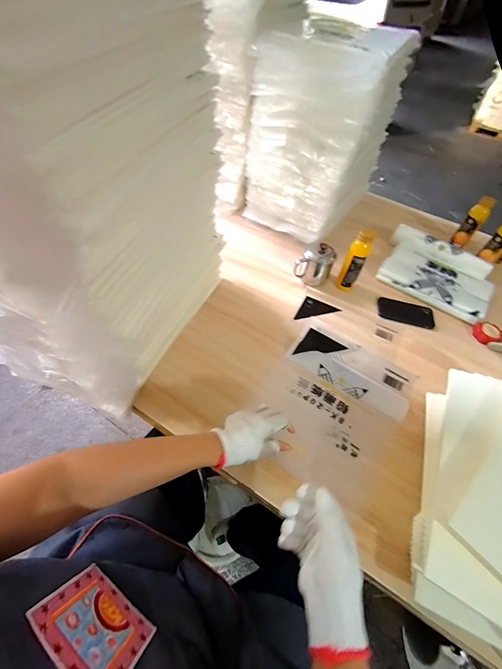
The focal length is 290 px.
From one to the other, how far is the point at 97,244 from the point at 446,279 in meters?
0.878

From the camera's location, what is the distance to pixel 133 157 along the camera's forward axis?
33.1cm

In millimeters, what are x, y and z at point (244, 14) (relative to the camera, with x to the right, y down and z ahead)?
(-13, -633, 581)

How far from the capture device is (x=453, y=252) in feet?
2.846

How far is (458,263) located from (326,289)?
40.2cm

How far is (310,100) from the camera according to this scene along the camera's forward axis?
0.655 m

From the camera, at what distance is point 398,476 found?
532mm

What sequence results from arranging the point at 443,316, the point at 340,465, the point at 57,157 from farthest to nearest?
the point at 443,316, the point at 340,465, the point at 57,157

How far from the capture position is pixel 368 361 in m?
0.684

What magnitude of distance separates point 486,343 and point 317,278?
44.7 cm

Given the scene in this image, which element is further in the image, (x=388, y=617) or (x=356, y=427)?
(x=388, y=617)

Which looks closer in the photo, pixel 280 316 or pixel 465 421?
pixel 465 421

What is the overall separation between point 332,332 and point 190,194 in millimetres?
445

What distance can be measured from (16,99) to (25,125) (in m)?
0.016

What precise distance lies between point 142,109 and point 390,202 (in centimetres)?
101.7

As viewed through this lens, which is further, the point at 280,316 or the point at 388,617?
the point at 388,617

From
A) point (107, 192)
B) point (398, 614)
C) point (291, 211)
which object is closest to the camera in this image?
point (107, 192)

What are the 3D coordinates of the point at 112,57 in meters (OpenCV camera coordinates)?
(-0.126, -0.251, 0.266)

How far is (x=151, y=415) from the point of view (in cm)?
57.7

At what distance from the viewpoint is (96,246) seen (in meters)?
0.317

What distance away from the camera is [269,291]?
79.3 cm

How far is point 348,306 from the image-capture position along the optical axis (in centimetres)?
78.4

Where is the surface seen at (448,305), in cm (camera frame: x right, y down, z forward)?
(52.2, -7.6, 77.8)
